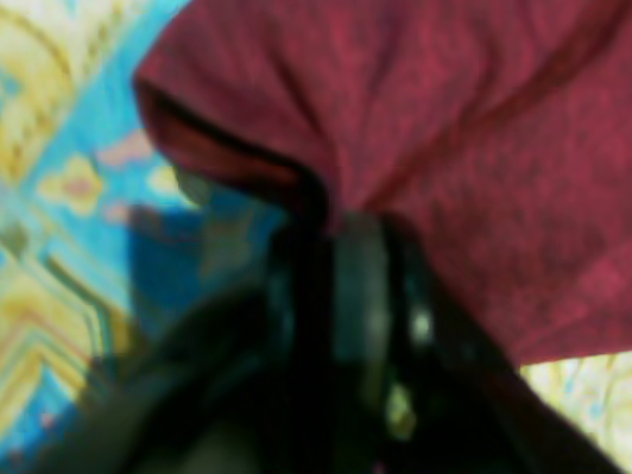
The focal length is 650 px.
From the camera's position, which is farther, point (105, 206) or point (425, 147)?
point (105, 206)

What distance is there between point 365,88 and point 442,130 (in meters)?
0.017

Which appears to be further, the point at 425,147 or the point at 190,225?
the point at 190,225

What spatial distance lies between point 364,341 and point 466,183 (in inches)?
1.89

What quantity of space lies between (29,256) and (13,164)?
0.81 inches

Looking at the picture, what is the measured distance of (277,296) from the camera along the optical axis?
0.306ft

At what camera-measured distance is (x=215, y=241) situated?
0.147 m

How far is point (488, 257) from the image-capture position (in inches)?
4.96

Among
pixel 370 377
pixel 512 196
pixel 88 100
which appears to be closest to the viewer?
pixel 370 377

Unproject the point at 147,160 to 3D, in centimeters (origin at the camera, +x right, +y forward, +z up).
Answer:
(-3.7, 14.7, 1.6)

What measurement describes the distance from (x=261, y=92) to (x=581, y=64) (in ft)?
0.197

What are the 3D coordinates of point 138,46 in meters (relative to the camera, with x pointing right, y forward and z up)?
(-0.038, 0.145, 0.040)

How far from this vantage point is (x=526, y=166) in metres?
0.124

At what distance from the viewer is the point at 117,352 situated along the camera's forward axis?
0.498 ft

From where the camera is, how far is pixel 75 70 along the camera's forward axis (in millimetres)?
146

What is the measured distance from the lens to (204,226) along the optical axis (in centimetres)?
14.7

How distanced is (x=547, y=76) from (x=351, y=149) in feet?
0.131

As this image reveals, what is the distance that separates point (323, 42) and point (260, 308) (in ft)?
0.174

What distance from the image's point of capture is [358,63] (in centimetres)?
12.0

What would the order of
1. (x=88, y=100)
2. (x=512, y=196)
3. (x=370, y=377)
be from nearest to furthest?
(x=370, y=377), (x=512, y=196), (x=88, y=100)

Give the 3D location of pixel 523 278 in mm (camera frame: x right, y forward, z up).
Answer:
(41, 126, -8)

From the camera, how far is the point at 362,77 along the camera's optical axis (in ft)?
0.396

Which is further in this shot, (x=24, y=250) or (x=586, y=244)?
(x=24, y=250)
